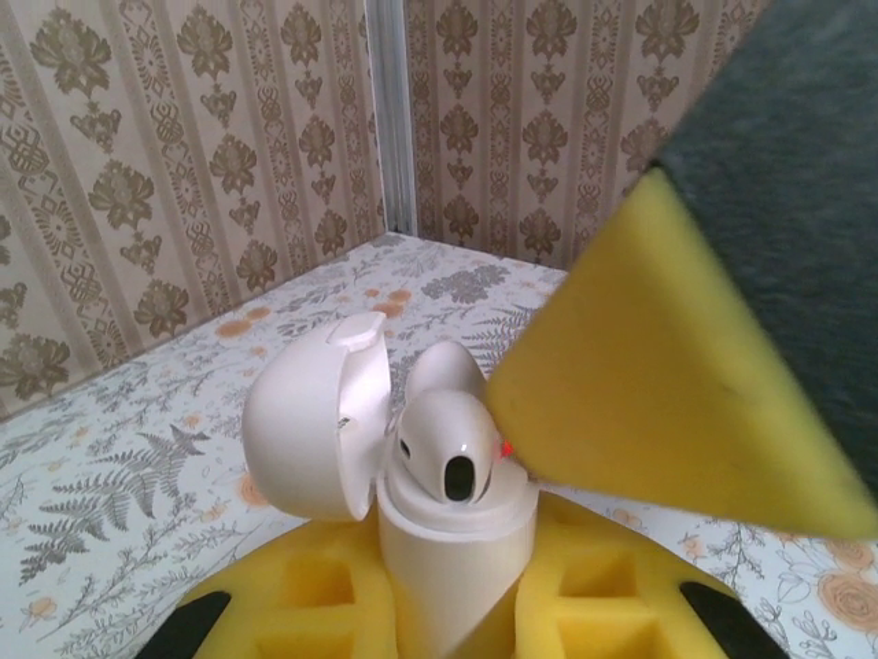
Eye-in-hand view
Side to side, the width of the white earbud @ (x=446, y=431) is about 1.3 cm.
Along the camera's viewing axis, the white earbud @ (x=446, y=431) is 6.2 cm out.
